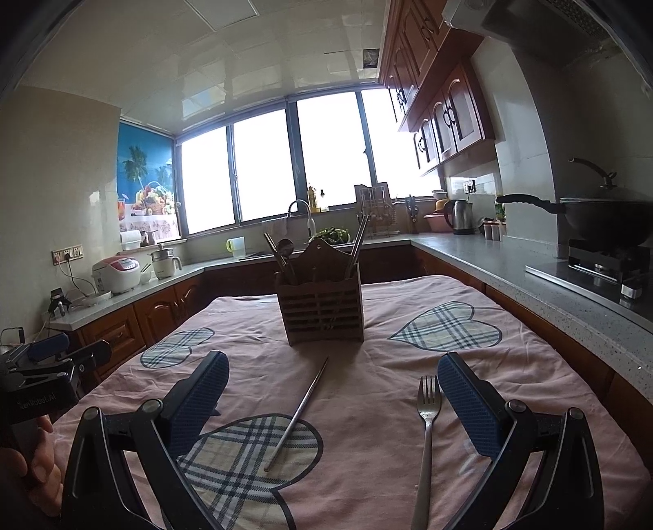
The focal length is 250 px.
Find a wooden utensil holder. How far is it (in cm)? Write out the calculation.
Position in the image: (316, 310)
Edge pixels: (280, 310), (361, 302)
Size in pixels = sqrt((361 - 280)^2 + (310 - 302)^2) = 81 px
True size ≈ 14.3 cm
Distance from the camera = focal length * true size / size in pixels = 250 * 14.3 / 81 = 44.1 cm
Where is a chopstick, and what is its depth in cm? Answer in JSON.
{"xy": [291, 425], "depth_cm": 24.2}
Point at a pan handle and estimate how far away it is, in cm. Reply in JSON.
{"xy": [515, 197], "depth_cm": 48.6}
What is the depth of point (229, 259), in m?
1.819
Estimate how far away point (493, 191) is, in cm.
122.5
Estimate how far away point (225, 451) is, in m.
0.206
